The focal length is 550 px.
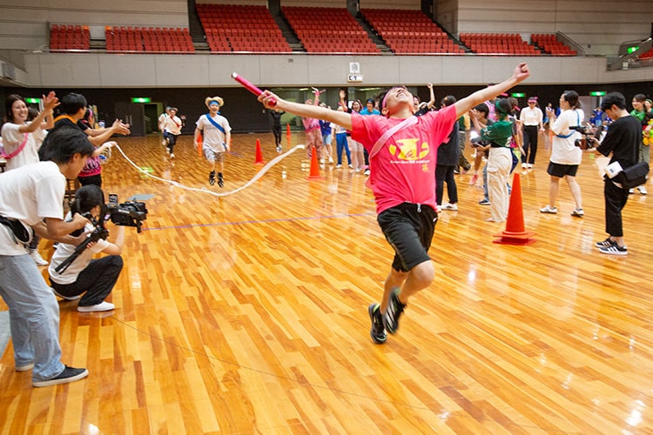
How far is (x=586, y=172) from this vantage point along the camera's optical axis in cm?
1333

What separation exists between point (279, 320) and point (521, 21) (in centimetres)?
3233

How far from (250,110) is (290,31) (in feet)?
16.1

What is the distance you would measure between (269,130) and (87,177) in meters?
27.0

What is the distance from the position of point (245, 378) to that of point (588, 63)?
104ft

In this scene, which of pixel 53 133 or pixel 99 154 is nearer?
pixel 53 133

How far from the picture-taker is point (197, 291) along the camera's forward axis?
17.7ft

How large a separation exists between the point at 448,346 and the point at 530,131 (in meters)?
11.2

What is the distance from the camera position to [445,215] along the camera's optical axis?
28.6 ft

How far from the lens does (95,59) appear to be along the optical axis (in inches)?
949

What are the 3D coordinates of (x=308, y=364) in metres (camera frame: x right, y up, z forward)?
(-0.12, -1.02, 3.79)

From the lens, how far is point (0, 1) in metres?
25.1

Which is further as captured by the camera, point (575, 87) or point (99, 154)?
point (575, 87)

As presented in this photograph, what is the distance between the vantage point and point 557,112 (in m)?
31.3

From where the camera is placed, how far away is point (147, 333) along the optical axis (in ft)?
14.3

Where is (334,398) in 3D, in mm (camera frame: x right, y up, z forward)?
(50, -1090, 3318)

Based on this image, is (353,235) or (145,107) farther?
(145,107)

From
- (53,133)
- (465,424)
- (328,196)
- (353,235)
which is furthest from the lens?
(328,196)

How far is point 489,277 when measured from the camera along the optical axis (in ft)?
18.2

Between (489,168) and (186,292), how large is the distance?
15.4 feet

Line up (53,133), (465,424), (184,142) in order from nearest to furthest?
(465,424) < (53,133) < (184,142)

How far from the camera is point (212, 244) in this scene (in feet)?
23.7

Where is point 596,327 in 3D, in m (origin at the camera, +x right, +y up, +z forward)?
(2.09, -0.85, 4.25)
